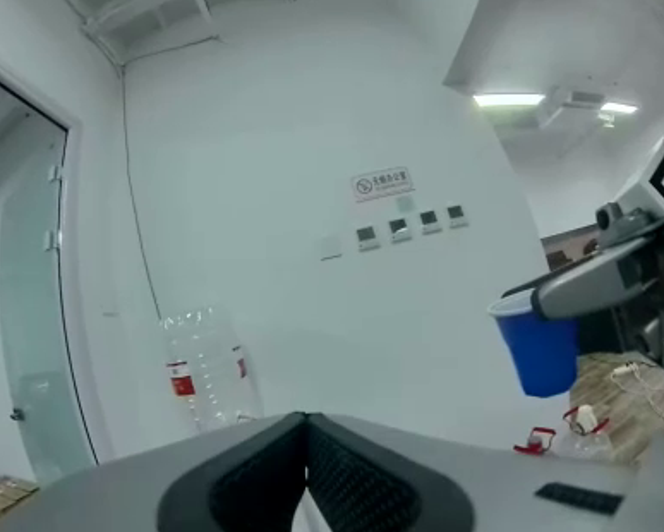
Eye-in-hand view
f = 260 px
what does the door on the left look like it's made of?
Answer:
Frosted glass
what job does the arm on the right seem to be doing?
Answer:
Holding or moving a blue cup
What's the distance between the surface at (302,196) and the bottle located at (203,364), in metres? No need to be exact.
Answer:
Roughly 0.75 metres.
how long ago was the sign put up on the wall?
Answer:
The photo doesn't show when the sign was put up.
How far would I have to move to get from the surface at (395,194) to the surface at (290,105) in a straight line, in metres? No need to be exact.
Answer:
Roughly 0.66 metres.
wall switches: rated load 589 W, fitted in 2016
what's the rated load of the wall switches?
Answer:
589 W
